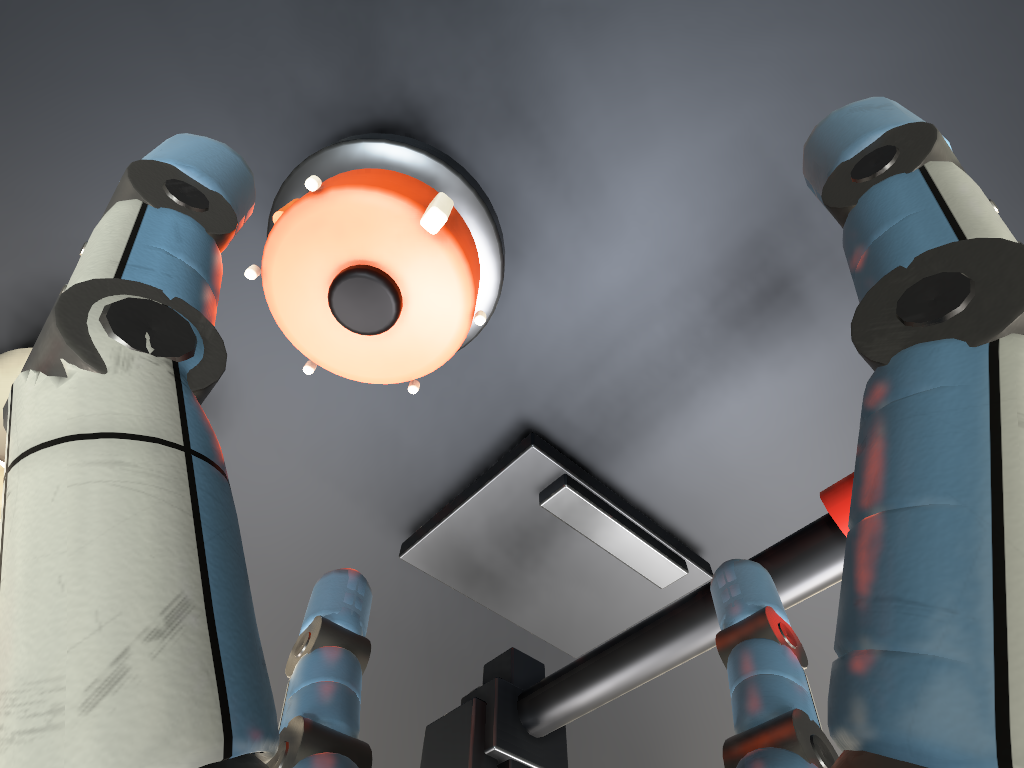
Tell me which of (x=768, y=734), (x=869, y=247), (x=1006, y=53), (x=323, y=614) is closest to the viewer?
(x=869, y=247)

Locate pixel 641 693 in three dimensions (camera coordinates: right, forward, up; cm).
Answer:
(12.1, 51.4, -28.9)

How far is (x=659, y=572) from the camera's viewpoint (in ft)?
1.231

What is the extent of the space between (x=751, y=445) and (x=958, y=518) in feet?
1.096

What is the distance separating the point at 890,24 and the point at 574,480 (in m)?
0.270

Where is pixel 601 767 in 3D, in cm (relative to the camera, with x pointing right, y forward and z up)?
(9.7, 59.3, -41.4)

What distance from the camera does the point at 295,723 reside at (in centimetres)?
12.0

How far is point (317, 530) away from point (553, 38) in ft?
1.138

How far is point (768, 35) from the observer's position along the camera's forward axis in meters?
0.237

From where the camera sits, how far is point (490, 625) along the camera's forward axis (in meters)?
0.463

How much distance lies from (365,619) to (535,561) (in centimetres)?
24.1

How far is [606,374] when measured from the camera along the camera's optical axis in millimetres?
329

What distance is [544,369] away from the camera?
1.077ft

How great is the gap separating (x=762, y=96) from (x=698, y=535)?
0.285 meters

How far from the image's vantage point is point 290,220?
228 millimetres

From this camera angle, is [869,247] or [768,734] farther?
[768,734]

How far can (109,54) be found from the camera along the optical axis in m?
0.245

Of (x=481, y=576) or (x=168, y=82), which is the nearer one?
(x=168, y=82)

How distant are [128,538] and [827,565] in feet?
0.863

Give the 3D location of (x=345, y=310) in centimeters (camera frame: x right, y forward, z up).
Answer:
(-7.3, 24.0, 3.2)

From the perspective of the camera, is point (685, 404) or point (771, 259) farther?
point (685, 404)

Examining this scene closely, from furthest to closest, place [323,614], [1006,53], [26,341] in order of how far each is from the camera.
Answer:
[26,341] > [1006,53] > [323,614]

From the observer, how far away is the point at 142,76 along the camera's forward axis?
25.0 centimetres
